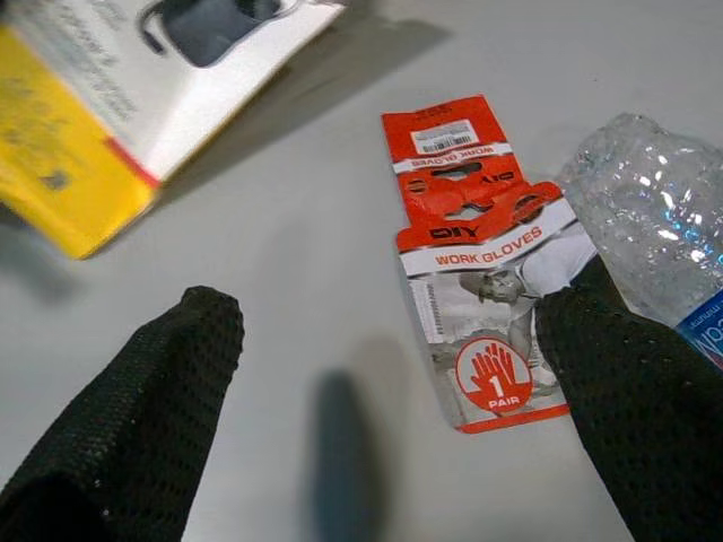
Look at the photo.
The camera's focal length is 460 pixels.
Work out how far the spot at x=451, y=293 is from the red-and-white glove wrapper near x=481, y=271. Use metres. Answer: 0.014
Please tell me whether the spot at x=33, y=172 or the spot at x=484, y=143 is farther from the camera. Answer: spot at x=484, y=143
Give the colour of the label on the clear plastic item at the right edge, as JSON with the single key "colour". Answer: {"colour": "blue"}
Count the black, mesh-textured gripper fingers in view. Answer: Two fingers
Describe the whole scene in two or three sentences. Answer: A gripper with two dark, textured fingers is over a pale grey surface, with one finger overlapping a red and white work gloves package. A clear, crinkled plastic item with a blue label lies at the right, and part of a yellow and white package shows at the top left. A blurry dark shape is at the bottom centre.
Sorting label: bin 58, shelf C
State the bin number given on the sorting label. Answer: Bin 58
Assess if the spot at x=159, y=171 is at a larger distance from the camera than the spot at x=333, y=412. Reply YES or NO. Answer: YES.
